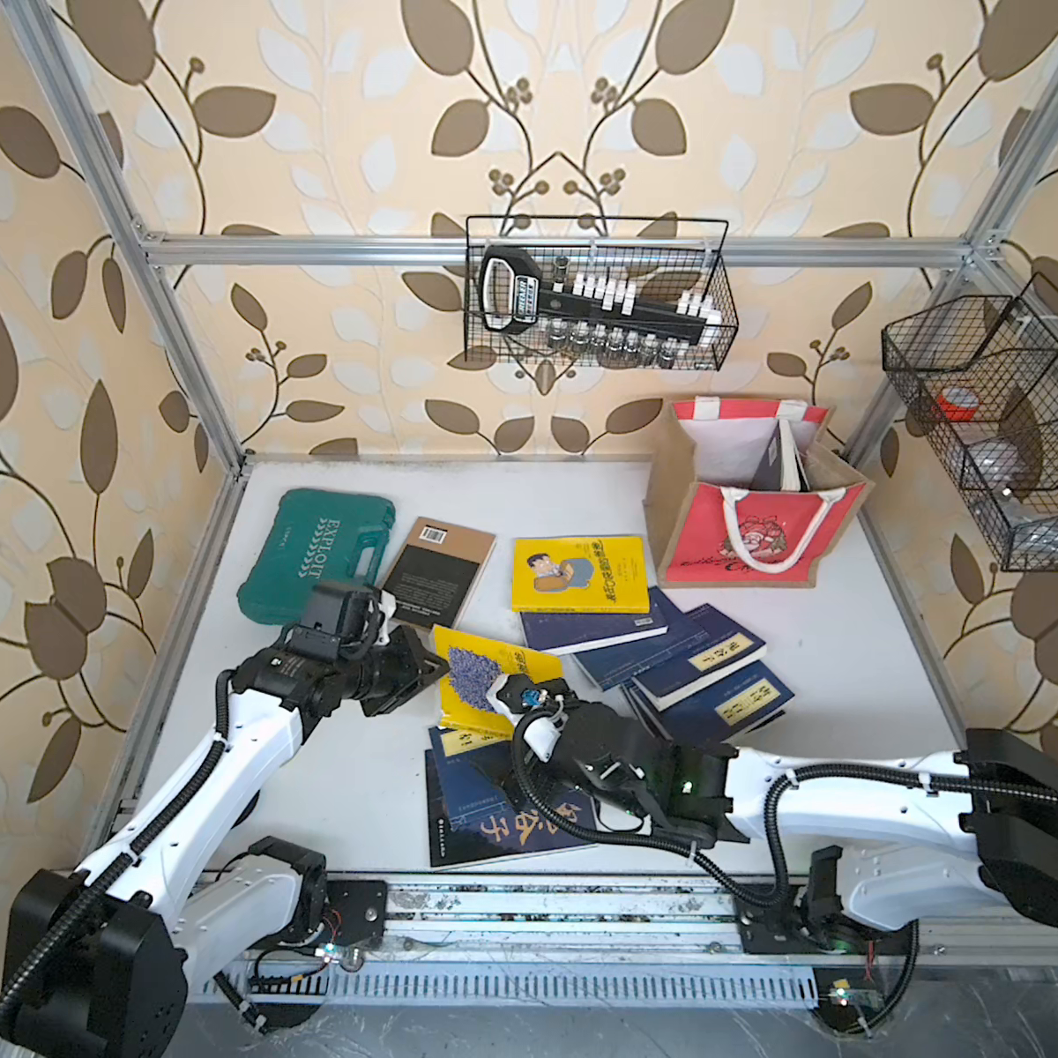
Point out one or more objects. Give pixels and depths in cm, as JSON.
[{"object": "black and white large book", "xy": [785, 468], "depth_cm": 92.3}, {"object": "red tape roll in basket", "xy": [957, 404], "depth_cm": 81.5}, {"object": "red and burlap canvas bag", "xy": [750, 492], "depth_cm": 86.2}, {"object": "socket wrench set in basket", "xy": [585, 319], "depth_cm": 87.7}]
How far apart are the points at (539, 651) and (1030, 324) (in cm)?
74.8
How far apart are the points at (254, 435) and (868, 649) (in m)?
1.11
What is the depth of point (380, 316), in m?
1.02
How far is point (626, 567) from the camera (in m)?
1.02
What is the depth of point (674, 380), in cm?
112.5
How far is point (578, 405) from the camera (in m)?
1.16
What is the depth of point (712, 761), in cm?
58.2
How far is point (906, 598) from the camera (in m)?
1.08
